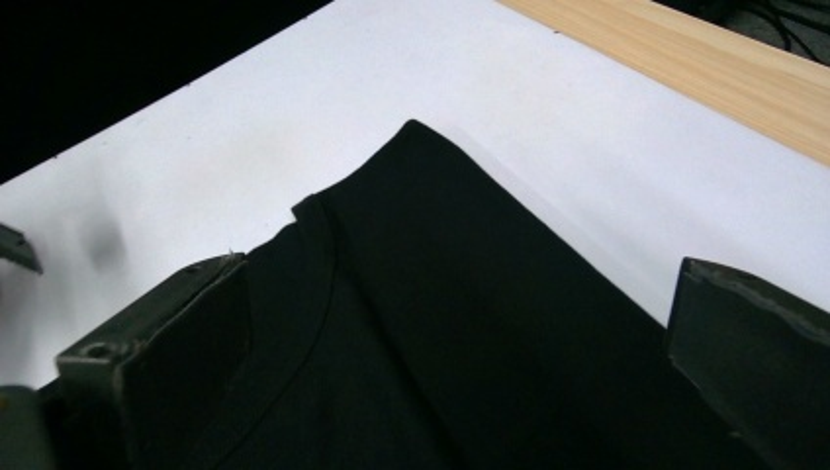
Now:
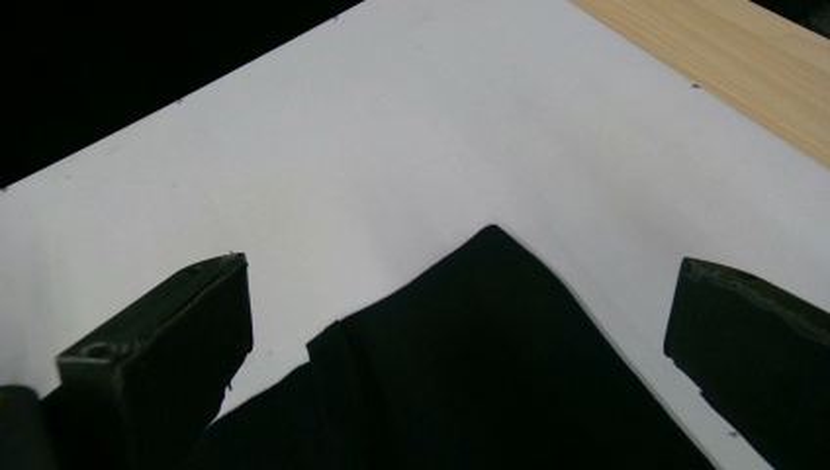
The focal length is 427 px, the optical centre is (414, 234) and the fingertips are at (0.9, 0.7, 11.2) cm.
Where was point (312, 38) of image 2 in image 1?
[286, 32]
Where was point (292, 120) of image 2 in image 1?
[274, 86]
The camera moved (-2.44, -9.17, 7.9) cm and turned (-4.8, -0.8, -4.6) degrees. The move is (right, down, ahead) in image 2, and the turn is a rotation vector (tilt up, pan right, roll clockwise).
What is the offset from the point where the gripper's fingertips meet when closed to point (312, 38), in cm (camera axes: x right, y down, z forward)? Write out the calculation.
In image 1: (286, 32)
Lens distortion: small
With the camera's turn undone = (286, 32) rotated by (4.8, 0.8, 4.6) degrees = (306, -23)
Disparity in y = -23 - 38 = -61 px
Pixels from centre = -23 - 234 = -257 px
Depth = (focal length * move down - pixels from centre * move ahead) / disparity = (427 * (-9.17) - (-257) * 7.9) / (-61) = (-3915.59 - (-2030.3)) / (-61) = -1885.29 / (-61) = 30.9 cm
Right of the camera ~ -7.5 cm
Down from the camera ~ -14.4 cm
From the fingertips = (right, down, depth) - fingertips = (-7.5, -14.4, 30.9) - (0.9, 0.7, 11.2) = (-8.4, -15.1, 19.7) cm
Between the fingers? no
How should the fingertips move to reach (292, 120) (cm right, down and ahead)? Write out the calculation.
In image 1: (274, 86)
Lens distortion: small
With the camera's turn undone = (274, 86) rotated by (4.8, 0.8, 4.6) degrees = (290, 34)
Disparity in y = 34 - 120 = -86 px
Pixels from centre = 34 - 234 = -200 px
Depth = (focal length * move down - pixels from centre * move ahead) / disparity = (427 * (-9.17) - (-200) * 7.9) / (-86) = (-3915.59 - (-1580)) / (-86) = -2335.59 / (-86) = 27.2 cm
Right of the camera = (x - centre x) * depth / focal length = (292 - 414) * 27.2 / 427 = -7.8 cm
Down from the camera = (y - centre y) * depth / focal length = (120 - 234) * 27.2 / 427 = -7.3 cm
From the fingertips = (right, down, depth) - fingertips = (-7.8, -7.3, 27.2) - (0.9, 0.7, 11.2) = (-8.7, -8.0, 16.0) cm
Between the fingers? no
